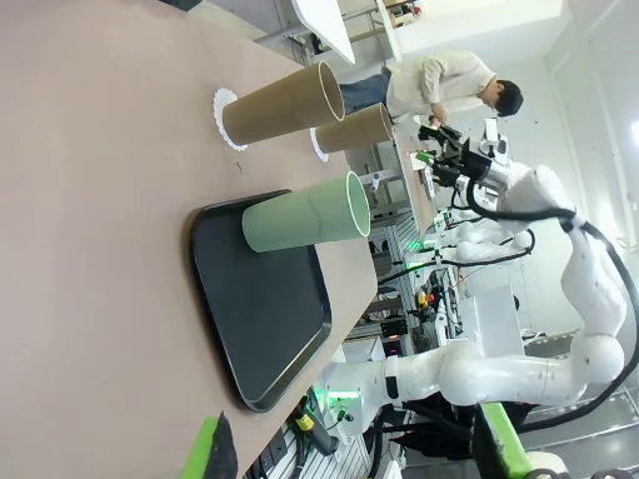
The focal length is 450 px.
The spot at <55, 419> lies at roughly 11 inches from the camera.
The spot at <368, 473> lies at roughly 48 inches from the camera.
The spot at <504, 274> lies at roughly 194 inches from the camera.
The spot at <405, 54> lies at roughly 152 inches from the camera.
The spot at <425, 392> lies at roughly 39 inches from the camera.
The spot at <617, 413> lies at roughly 138 inches from the camera.
